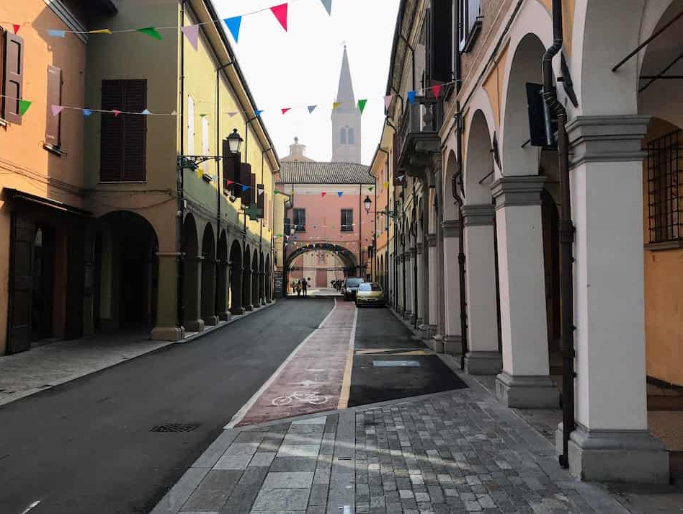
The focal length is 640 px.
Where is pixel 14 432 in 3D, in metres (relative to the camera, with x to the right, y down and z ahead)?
(-3.47, 1.85, 6.67)

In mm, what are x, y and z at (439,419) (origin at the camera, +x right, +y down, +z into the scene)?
(1099, 1815, 7208)

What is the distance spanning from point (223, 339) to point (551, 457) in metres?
12.8

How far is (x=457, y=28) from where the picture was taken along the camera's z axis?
11.2m

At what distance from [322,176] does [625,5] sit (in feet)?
175

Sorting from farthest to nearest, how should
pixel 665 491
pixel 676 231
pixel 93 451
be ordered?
pixel 676 231, pixel 93 451, pixel 665 491

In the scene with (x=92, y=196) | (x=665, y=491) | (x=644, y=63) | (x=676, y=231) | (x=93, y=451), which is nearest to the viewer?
(x=665, y=491)

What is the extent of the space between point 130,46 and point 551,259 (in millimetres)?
11898

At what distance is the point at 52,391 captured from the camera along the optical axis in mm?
9173

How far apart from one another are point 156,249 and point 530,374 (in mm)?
12781

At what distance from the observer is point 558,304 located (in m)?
14.5

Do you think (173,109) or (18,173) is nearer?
(18,173)

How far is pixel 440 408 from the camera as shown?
784cm

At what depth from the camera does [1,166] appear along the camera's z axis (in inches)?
475

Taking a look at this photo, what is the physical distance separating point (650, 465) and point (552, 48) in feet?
11.0

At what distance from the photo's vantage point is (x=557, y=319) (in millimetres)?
14878

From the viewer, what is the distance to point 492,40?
26.1ft

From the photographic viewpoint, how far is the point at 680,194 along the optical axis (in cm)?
885

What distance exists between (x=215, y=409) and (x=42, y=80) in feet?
31.3

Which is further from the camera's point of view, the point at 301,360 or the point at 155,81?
the point at 155,81

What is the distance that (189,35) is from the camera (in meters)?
10.8

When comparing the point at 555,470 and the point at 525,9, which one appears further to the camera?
the point at 525,9

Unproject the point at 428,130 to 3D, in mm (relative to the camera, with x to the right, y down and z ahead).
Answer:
(1838, -2679, 13516)
